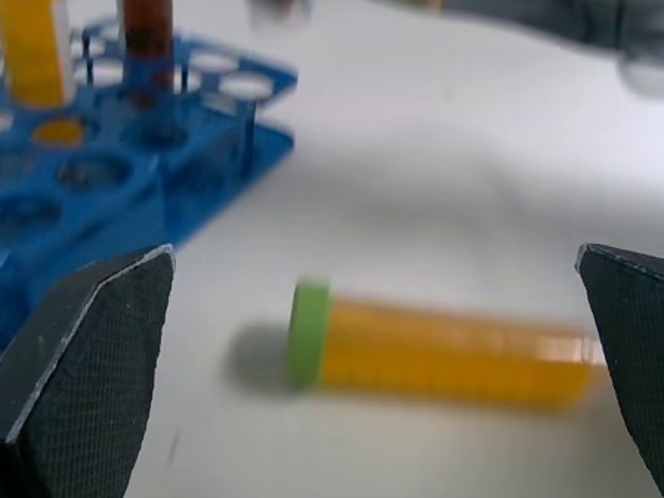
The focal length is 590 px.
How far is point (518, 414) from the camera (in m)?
0.20
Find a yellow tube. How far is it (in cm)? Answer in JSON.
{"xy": [348, 345], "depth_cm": 19.2}
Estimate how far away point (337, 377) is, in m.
0.20
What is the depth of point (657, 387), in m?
0.08
